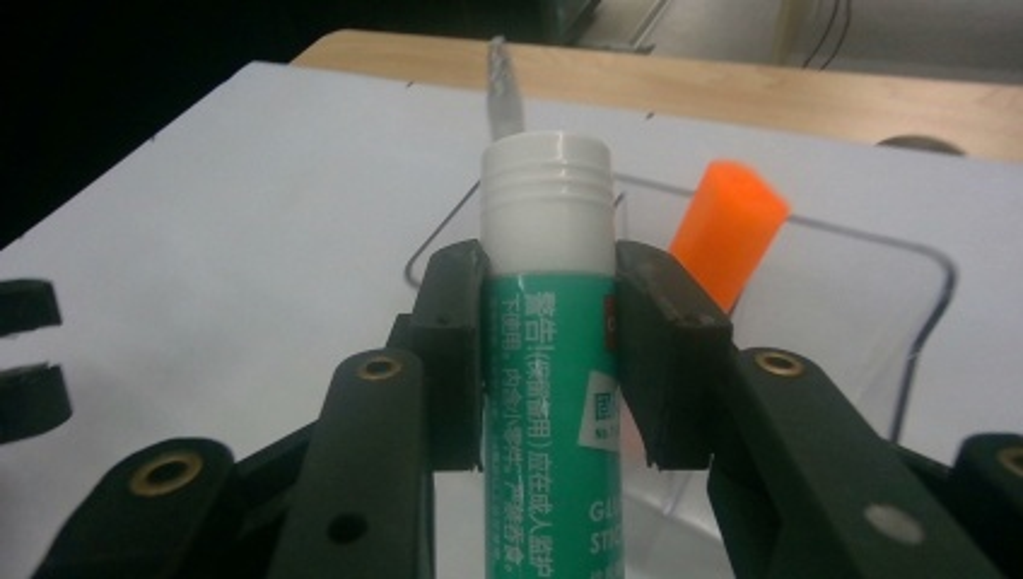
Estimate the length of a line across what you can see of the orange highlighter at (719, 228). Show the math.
Actual span ≈ 2.1 cm
Endpoints: (689, 210), (763, 255)
Span in the image = sqrt((763 - 689)^2 + (255 - 210)^2) = 87 px
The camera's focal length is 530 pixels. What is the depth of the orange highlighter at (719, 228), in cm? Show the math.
Distance = focal length * actual span / span in the image = 530 * 2.1 / 87 = 12.8 cm
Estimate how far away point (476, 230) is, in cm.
30.7
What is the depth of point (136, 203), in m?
0.394
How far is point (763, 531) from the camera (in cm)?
6.4
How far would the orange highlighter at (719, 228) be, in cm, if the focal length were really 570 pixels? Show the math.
Distance = focal length * actual span / span in the image = 570 * 2.1 / 87 = 13.8 cm
